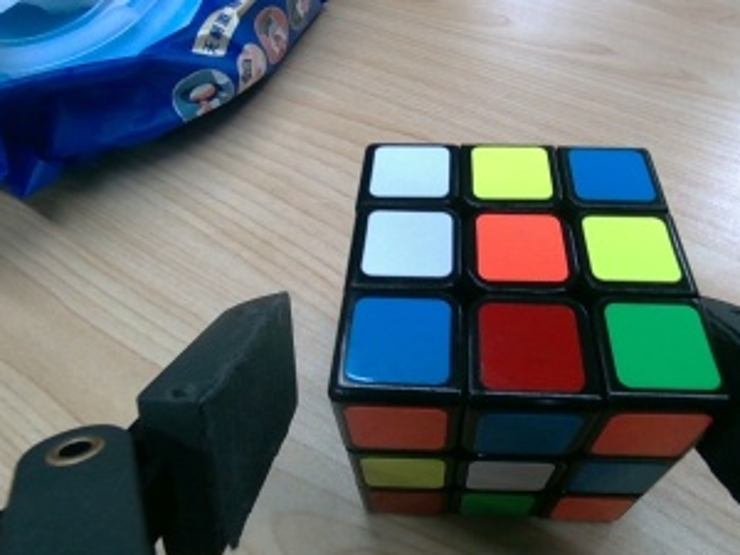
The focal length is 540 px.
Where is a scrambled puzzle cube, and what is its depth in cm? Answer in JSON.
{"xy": [529, 393], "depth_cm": 6.6}
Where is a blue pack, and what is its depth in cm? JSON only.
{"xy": [53, 87], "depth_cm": 15.9}
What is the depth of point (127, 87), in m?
0.170
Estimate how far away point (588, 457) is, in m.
0.077
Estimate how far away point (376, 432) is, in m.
0.072
